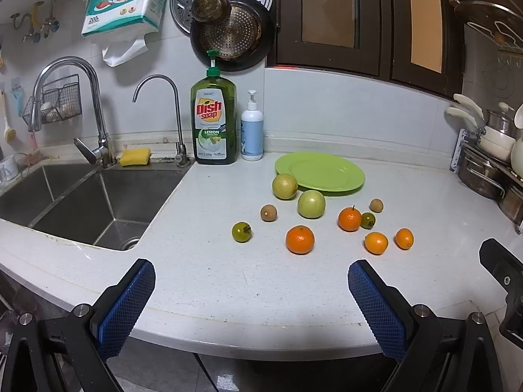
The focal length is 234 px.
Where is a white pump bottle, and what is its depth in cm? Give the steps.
Position in the image: (251, 130)
Edge pixels: (240, 125), (263, 125)
Span in pixels = 263 - 240 = 23 px
Physical span ≈ 6.0 cm
Distance = focal length · physical span / span in pixels = 234 · 6.0 / 23 = 61.0 cm
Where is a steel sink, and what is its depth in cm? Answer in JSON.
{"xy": [76, 198], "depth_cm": 54.0}
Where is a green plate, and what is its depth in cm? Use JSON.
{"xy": [345, 173], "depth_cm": 54.8}
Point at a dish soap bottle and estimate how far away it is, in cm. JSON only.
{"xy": [214, 123], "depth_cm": 54.4}
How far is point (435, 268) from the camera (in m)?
0.277
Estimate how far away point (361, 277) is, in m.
0.094
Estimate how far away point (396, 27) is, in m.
0.505
